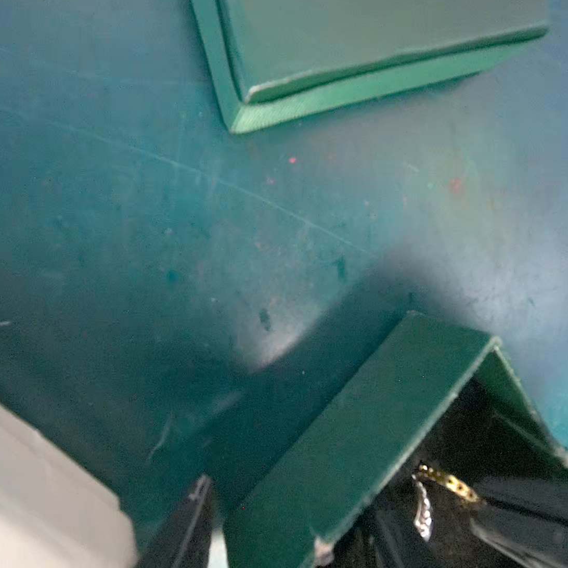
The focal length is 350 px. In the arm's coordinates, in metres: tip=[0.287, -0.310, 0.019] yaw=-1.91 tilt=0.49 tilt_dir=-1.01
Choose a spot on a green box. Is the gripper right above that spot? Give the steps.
Green box: pixel (327, 25)
Going straight down, the gripper lands at: (289, 472)
Gap right in the image ≈ 0.003 m
Gap up in the image ≈ 0.100 m
Image right, in the arm's axes = (cos(yaw), sin(yaw)) = (cos(-1.91), sin(-1.91)) = (-0.333, -0.943)
Image up, in the arm's axes = (-sin(yaw), cos(yaw)) = (0.943, -0.333)
Move = gap right · image right + gap up · image up = 0.003 · (-0.333, -0.943) + 0.100 · (0.943, -0.333) = (0.093, -0.036) m
Target = tip + move = (0.287, -0.310) + (0.093, -0.036) = (0.380, -0.346) m
Length of the move = √(0.093² + (-0.036)²) = 0.100 m
Lined up (within 0.02 m)? 0.100 ≥ 0.02, so no
